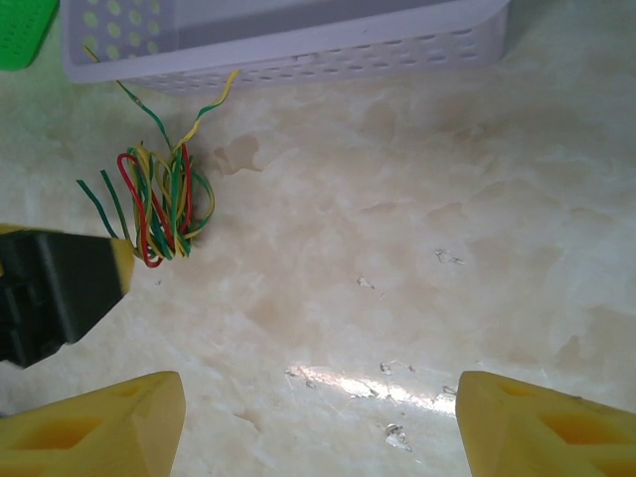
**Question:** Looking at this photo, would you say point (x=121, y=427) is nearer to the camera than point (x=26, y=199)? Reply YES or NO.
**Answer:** YES

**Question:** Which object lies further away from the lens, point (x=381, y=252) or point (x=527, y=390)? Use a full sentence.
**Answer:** For point (x=381, y=252) versus point (x=527, y=390), the deeper object is point (x=381, y=252).

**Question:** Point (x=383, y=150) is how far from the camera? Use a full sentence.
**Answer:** Point (x=383, y=150) is at a depth of 235 mm.

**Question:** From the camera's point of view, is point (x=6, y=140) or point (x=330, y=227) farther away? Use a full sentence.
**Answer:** Out of point (x=330, y=227) and point (x=6, y=140), the one further from the camera is point (x=6, y=140).

